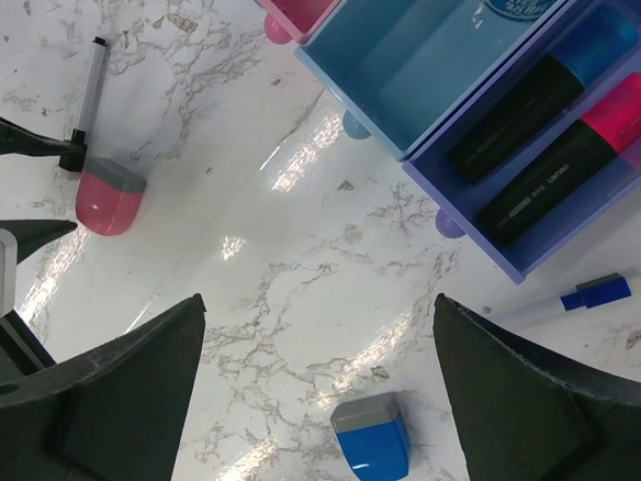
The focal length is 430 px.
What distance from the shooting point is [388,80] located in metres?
0.264

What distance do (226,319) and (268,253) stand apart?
2.47 inches

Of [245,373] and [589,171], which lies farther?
[245,373]

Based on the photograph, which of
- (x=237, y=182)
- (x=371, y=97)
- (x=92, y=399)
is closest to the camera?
(x=92, y=399)

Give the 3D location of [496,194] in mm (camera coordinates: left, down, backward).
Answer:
(-103, -27, -251)

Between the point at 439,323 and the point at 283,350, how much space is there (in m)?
0.190

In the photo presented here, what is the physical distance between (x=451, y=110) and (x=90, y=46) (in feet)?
0.960

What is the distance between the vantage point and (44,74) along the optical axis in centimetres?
35.2

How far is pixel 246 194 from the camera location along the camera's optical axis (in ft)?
1.006

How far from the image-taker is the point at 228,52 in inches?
11.79

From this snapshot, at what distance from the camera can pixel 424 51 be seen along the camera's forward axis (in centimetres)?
25.6

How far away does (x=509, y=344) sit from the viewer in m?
0.098

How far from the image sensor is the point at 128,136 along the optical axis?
1.092 feet

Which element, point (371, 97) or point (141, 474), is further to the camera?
point (371, 97)

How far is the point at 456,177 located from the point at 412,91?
0.059 m

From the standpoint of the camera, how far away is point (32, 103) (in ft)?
1.179

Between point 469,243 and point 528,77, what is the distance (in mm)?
97

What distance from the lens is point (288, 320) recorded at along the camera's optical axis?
307 mm

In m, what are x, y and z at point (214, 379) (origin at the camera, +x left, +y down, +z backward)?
(0.083, 0.108, -0.333)

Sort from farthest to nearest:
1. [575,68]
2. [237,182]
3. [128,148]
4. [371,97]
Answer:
1. [128,148]
2. [237,182]
3. [371,97]
4. [575,68]

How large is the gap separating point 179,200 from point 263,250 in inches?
3.07

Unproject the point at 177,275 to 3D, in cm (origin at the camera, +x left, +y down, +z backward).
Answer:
(11.1, 2.7, -33.3)
